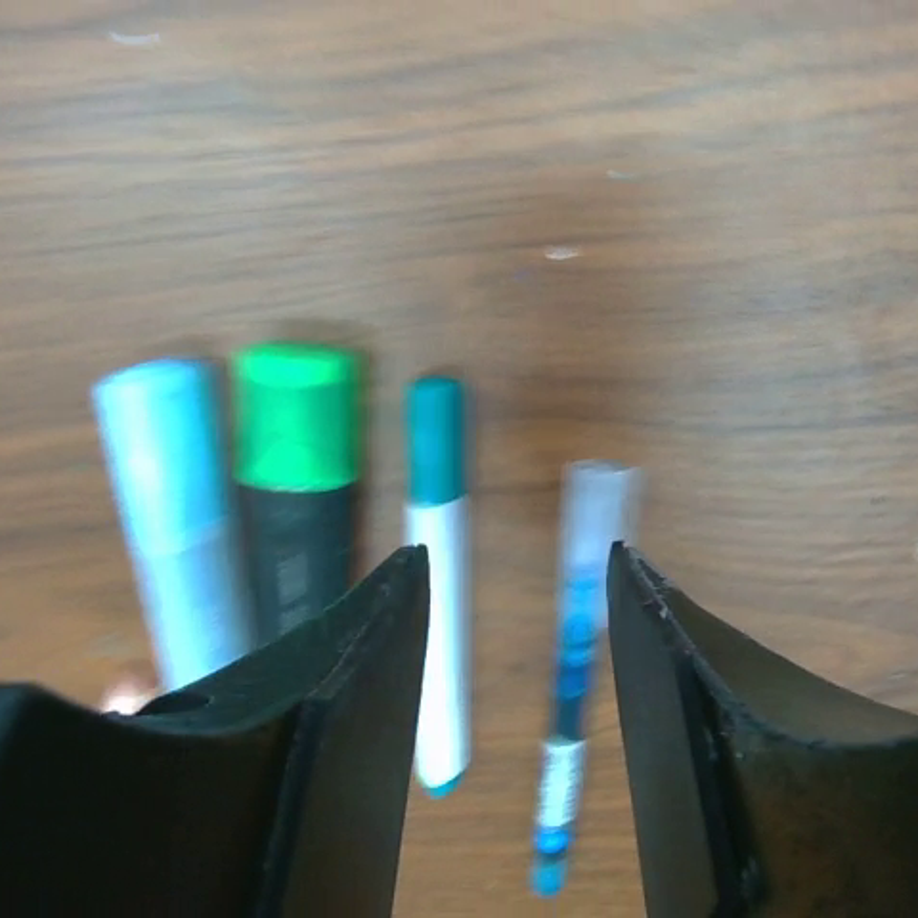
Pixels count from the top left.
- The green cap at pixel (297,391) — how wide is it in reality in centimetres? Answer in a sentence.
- My estimate is 3.0 cm.
